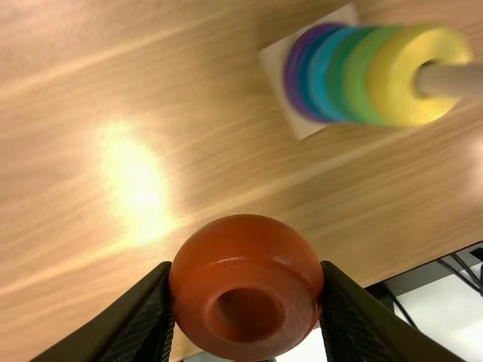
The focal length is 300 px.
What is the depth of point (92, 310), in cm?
31.7
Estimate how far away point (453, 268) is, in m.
0.403
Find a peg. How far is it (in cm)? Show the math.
Pixel: (453, 79)
Endpoints: (447, 97), (449, 65)
Span in the image = √((449 - 447)² + (97 - 65)²) = 32 px
Real span ≈ 1.4 cm
Depth = focal length · real span / span in the image = 300 · 1.4 / 32 = 13.1 cm
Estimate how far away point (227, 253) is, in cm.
6.9
